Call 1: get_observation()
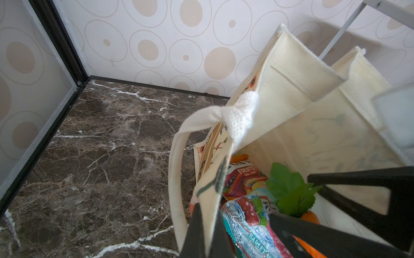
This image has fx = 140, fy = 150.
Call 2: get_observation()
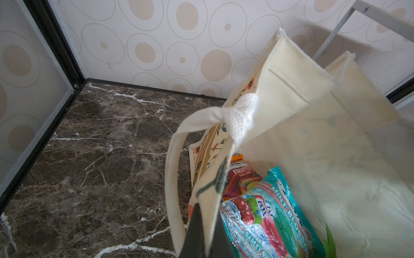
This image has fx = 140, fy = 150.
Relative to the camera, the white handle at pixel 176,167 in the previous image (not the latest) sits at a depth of 13 cm.
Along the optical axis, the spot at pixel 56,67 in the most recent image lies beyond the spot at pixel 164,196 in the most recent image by 9 cm.
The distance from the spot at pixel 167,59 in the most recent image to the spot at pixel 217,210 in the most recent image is 47 cm.
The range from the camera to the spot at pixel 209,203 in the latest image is 7 cm.
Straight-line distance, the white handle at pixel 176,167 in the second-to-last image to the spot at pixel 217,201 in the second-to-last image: 7 cm.
